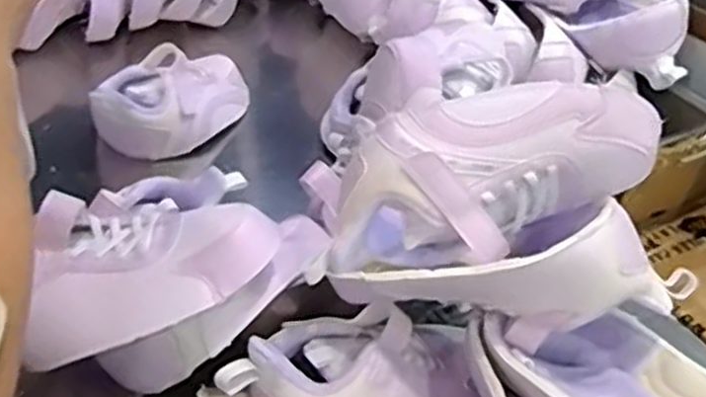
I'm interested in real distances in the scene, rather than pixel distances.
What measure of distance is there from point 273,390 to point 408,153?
0.184 meters

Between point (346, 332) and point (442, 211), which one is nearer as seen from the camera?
point (442, 211)

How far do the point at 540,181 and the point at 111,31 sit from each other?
724 mm

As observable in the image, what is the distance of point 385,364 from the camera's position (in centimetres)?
54.3

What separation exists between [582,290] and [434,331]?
0.172 metres

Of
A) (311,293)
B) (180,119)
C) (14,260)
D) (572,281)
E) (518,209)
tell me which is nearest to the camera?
(14,260)

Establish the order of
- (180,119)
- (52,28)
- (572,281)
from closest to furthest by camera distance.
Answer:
(572,281) → (180,119) → (52,28)

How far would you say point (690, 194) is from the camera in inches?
34.87

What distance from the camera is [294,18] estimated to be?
51.39 inches

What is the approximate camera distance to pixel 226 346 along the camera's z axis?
538mm

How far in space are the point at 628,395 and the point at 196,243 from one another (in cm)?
31.5

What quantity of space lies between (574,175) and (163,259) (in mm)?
290

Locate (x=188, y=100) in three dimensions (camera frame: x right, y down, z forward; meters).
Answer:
(-0.183, -0.109, 0.871)

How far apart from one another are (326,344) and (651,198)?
0.442 m

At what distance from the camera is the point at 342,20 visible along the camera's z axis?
1140 mm

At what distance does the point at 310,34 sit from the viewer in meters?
1.317

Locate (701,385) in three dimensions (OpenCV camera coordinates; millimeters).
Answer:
(236, 127, 512)

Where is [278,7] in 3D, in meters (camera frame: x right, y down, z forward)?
(-0.121, -0.312, 1.288)

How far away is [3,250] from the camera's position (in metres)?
0.417

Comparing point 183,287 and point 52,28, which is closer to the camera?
point 183,287

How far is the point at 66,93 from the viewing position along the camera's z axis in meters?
1.091

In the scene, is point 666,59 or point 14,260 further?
point 666,59

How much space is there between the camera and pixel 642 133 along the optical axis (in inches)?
21.17
